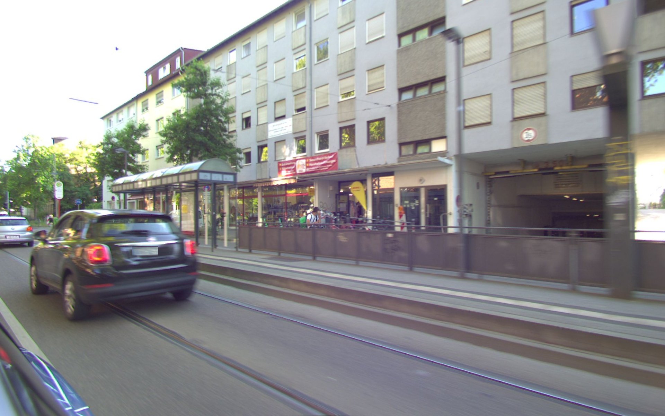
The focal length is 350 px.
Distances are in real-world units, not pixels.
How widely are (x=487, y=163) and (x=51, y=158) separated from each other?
6435 cm

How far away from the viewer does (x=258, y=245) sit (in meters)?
10.7

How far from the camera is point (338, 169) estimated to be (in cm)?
1879

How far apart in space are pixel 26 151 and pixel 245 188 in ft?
159

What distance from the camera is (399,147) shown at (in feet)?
58.5

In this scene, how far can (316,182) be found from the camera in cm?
2164

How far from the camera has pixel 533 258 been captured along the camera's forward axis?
229 inches

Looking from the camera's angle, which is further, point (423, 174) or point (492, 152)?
point (423, 174)

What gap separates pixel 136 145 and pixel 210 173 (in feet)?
91.3

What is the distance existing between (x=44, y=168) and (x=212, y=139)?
164 ft

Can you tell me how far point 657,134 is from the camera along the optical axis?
39.4ft

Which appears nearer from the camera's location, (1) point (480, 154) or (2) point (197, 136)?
(1) point (480, 154)

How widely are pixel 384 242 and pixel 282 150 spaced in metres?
17.4

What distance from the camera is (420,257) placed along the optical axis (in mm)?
7186

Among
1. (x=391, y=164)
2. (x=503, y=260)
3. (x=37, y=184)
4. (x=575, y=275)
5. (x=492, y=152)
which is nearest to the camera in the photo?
(x=575, y=275)

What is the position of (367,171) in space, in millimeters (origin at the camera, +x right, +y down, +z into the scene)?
(2045, -1729, 17567)

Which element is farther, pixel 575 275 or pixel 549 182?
pixel 549 182

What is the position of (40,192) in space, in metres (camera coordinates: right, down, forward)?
(-44.51, -2.17, 53.56)

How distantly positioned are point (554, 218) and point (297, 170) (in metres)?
28.7

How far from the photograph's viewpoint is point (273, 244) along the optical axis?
33.6 ft

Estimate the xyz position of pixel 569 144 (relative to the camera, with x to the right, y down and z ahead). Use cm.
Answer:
(946, -238, 1350)

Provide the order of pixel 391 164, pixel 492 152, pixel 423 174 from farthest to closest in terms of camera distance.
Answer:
pixel 391 164 > pixel 423 174 > pixel 492 152

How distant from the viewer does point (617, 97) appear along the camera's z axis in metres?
4.76
